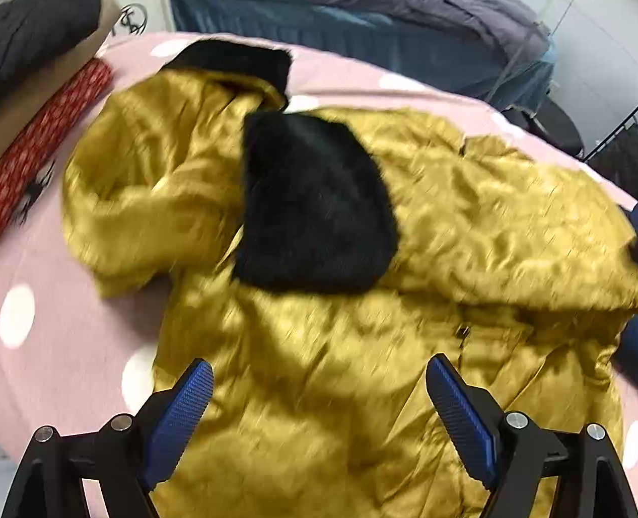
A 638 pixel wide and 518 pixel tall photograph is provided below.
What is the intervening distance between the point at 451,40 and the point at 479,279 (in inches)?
30.35

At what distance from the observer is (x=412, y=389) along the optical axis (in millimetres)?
214

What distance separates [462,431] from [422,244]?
16.1 centimetres

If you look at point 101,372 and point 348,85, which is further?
point 348,85

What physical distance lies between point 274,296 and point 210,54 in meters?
0.271

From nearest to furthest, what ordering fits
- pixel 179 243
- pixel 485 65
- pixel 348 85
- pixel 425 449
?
pixel 179 243
pixel 425 449
pixel 348 85
pixel 485 65

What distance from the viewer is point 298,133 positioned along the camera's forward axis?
218mm

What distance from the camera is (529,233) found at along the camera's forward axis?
221 mm

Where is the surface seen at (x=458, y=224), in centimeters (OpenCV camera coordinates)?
(11.3, -2.9, 23.2)

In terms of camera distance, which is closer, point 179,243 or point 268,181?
point 179,243

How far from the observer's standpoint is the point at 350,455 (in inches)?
7.76

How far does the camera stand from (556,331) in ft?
0.767

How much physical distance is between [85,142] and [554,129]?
4.208 ft

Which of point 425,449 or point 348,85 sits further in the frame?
point 348,85

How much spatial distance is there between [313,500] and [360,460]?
0.049 meters

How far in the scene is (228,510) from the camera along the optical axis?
0.162 meters

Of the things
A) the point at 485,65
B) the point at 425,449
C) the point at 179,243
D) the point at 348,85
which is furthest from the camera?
the point at 485,65

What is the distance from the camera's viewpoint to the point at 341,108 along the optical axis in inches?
11.77

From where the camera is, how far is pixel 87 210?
0.125 meters

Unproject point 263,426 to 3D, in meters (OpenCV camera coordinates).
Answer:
(-0.039, 0.116, 0.190)

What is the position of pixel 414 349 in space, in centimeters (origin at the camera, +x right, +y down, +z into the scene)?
(7.3, 6.9, 22.2)

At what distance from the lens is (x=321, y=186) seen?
20.6 cm

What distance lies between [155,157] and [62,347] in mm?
194
